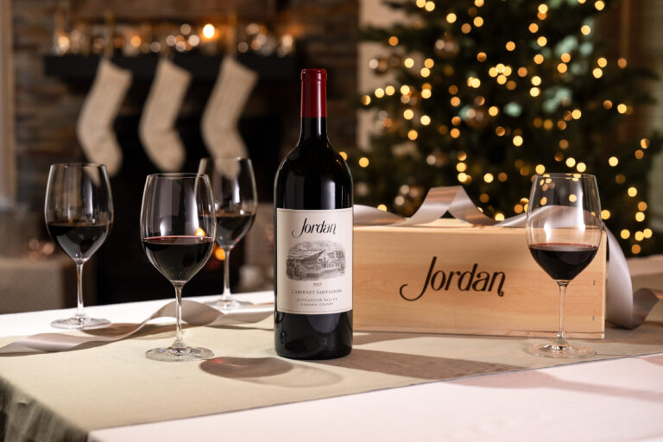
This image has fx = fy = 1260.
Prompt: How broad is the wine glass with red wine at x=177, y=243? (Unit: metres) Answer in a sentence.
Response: Edge to edge, the wine glass with red wine at x=177, y=243 spans 0.084 m.

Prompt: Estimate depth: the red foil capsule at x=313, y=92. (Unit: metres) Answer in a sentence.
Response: Along the camera's viewing axis, the red foil capsule at x=313, y=92 is 1.495 m out.

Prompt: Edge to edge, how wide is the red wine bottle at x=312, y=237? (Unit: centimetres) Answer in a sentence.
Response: The breadth of the red wine bottle at x=312, y=237 is about 8.9 cm.

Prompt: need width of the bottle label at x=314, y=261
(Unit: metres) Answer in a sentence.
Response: For the bottle label at x=314, y=261, the width is 0.087 m.

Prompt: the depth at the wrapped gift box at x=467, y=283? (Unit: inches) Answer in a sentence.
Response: From the viewpoint of this photo, the wrapped gift box at x=467, y=283 is 66.1 in away.

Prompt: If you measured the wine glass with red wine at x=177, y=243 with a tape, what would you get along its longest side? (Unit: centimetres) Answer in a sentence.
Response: The object referred to as the wine glass with red wine at x=177, y=243 is roughly 22.2 cm long.

